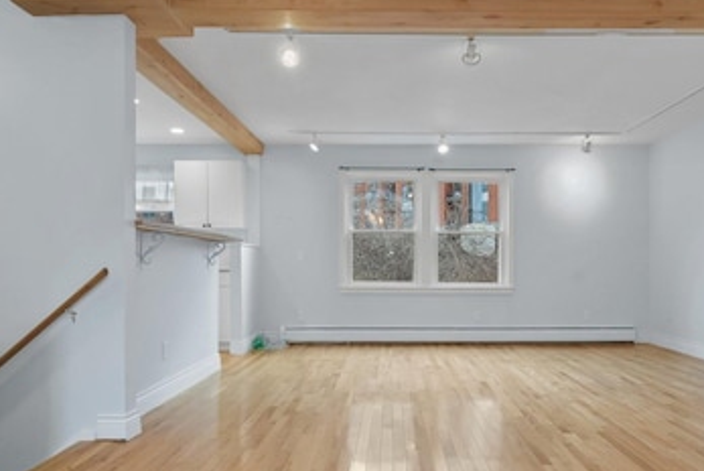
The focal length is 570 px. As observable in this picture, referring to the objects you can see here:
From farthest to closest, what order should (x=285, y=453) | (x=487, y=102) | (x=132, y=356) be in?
(x=487, y=102)
(x=132, y=356)
(x=285, y=453)

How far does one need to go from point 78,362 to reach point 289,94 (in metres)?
2.81

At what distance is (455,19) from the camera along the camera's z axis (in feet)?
10.6

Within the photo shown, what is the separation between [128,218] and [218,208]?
138 inches

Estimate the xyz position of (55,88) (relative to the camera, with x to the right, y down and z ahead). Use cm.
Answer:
(-160, -79, 326)

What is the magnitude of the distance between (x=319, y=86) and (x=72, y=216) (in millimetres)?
2305

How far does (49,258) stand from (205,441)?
1309 mm

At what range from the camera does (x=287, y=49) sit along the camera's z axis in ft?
12.5

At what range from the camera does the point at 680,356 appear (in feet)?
18.5

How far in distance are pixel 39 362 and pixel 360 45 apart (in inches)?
109

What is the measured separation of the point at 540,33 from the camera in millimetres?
3562

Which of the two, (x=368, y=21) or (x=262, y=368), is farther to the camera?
(x=262, y=368)

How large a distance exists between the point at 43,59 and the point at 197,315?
2.17m

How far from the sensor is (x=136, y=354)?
11.4 ft

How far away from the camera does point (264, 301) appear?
22.6 ft

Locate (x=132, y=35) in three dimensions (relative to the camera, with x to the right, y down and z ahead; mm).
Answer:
(-1223, -1117, 3367)

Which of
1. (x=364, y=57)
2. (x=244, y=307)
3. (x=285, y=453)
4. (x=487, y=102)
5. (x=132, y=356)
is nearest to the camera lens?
(x=285, y=453)

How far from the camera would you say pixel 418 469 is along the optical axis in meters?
2.46

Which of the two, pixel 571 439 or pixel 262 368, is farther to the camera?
pixel 262 368

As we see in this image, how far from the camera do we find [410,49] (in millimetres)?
3993

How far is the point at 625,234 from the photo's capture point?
22.0 ft

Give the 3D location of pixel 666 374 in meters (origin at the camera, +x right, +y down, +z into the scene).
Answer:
(2.72, 1.20, 4.64)
